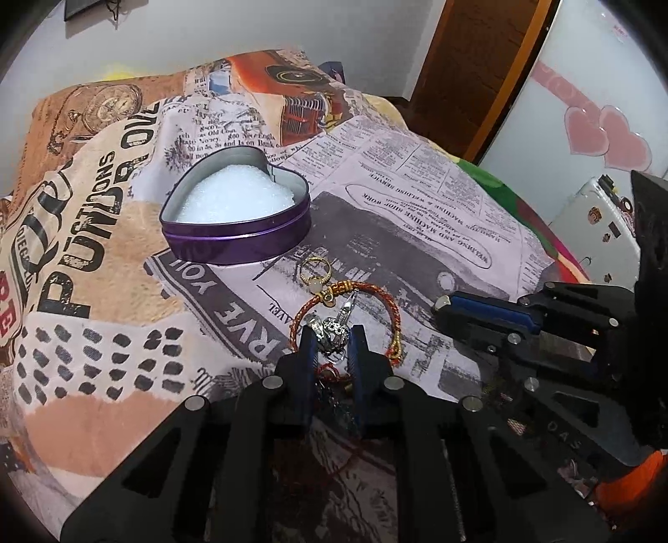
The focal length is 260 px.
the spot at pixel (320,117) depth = 11.6 inches
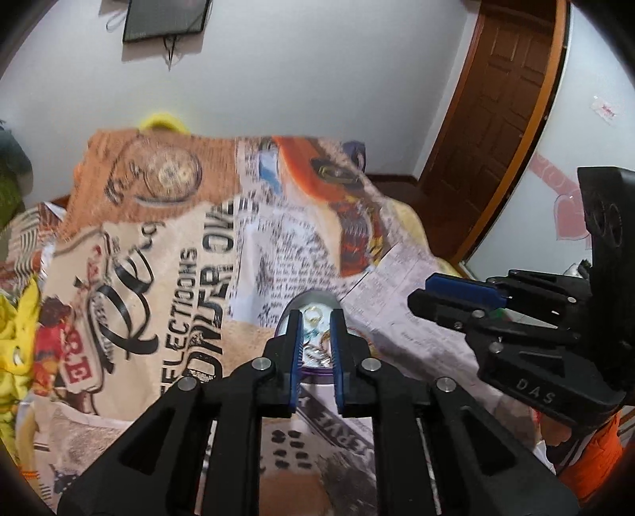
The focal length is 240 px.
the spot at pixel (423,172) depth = 79.1 inches
